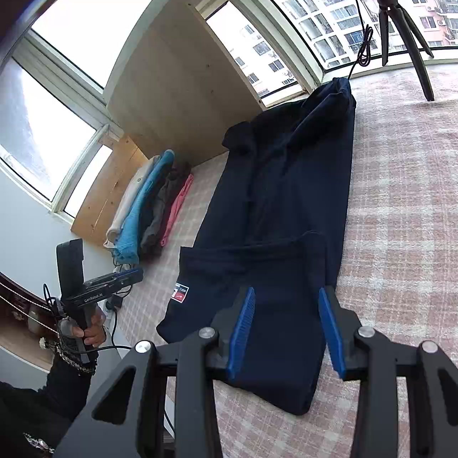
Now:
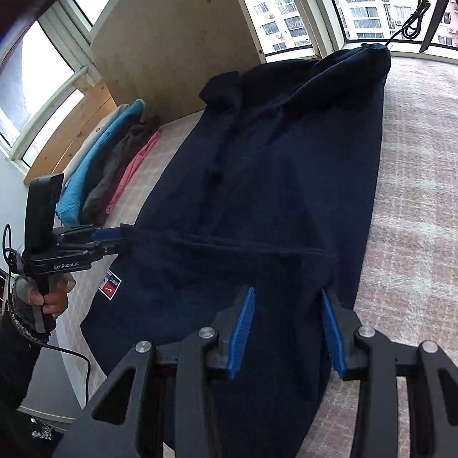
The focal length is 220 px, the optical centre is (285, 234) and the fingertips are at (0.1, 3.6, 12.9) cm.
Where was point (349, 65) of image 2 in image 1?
[324, 109]
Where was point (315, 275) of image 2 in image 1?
[316, 248]
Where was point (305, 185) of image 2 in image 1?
[305, 200]
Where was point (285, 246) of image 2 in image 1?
[299, 237]
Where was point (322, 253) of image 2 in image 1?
[318, 236]
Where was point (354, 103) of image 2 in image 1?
[331, 135]
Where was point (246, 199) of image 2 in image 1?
[271, 217]
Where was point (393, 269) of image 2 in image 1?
[363, 238]
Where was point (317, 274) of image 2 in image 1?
[316, 247]
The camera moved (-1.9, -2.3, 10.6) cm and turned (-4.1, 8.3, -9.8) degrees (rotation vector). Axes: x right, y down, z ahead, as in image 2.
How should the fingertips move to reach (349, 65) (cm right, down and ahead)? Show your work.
Same point in image 1: (324, 109)
Lens distortion: too large to triangulate
Depth by eye ≈ 16.1 cm
Right of the camera ≈ 6.2 cm
Down from the camera ≈ -16.5 cm
Offset = (right, down, depth) - fingertips = (6.2, -16.5, 16.1) - (0.1, 3.6, 12.9) = (6.1, -20.1, 3.2) cm
Between the fingers? no
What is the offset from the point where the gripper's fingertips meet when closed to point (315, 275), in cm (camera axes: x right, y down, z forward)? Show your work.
Same point in image 1: (316, 248)
Lens distortion: small
With the camera's turn undone = (316, 248) rotated by (4.1, -8.3, 9.8) degrees = (283, 235)
Parallax in y = 235 - 275 = -40 px
Pixels from centre = 235 - 234 = 1 px
Depth = (focal length × move down - pixels from centre × move ahead) / parallax = (220 × (-2.3) - 1 × 10.6) / (-40) = (-506 - 10.6) / (-40) = -516.6 / (-40) = 12.9 cm
Right of the camera = (x - centre x) × depth / focal length = (315 - 285) × 12.9 / 220 = 1.8 cm
Down from the camera = (y - centre y) × depth / focal length = (275 - 234) × 12.9 / 220 = 2.4 cm
Offset = (right, down, depth) - fingertips = (1.8, 2.4, 12.9) - (0.1, 3.6, 12.9) = (1.7, -1.2, 0.0) cm
Between the fingers? maybe
